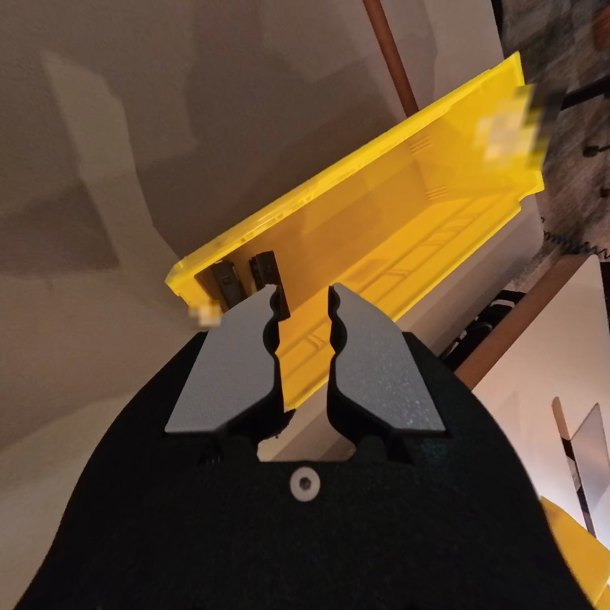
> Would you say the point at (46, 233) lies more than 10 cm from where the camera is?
Yep.
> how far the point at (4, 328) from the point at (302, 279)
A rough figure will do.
Approx. 22 cm.
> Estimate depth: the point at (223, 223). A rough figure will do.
Approx. 22 cm.
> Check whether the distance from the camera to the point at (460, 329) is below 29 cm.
Nope.
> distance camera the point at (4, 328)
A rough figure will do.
Approx. 18 cm.
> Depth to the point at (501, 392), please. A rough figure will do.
Approx. 32 cm.
